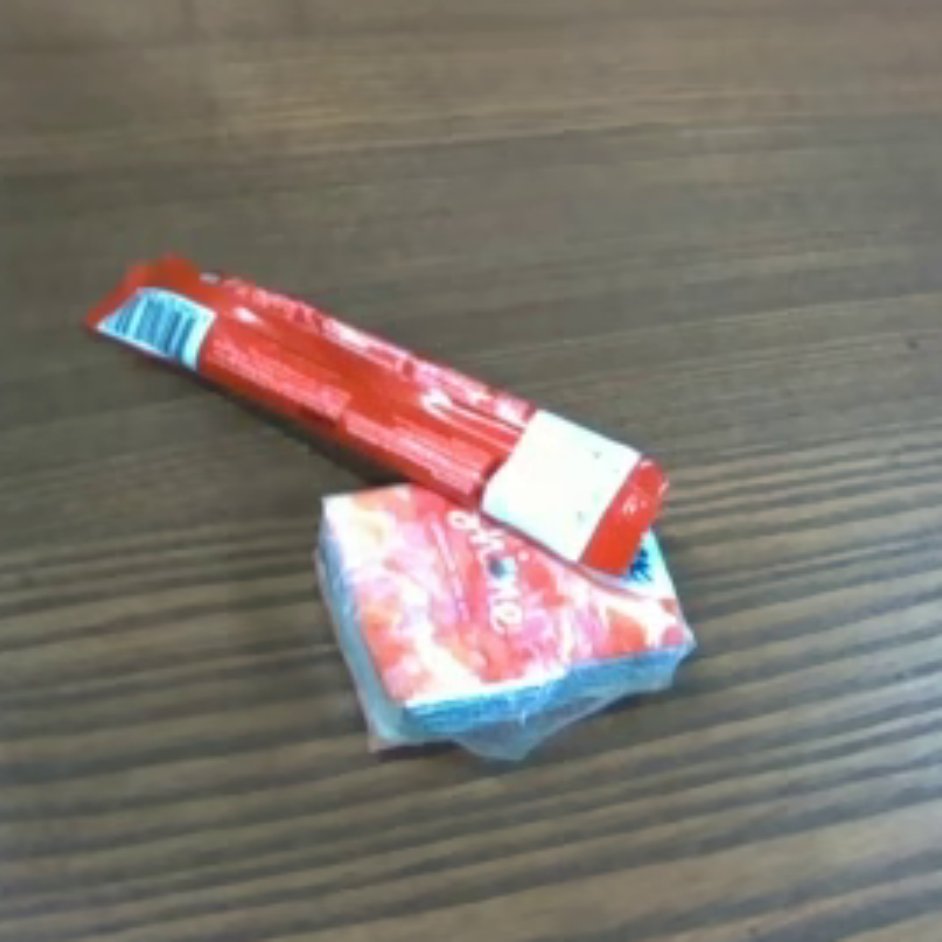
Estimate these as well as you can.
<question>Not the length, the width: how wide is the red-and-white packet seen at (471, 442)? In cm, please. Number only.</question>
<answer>2.5</answer>
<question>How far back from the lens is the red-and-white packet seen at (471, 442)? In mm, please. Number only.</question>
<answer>255</answer>
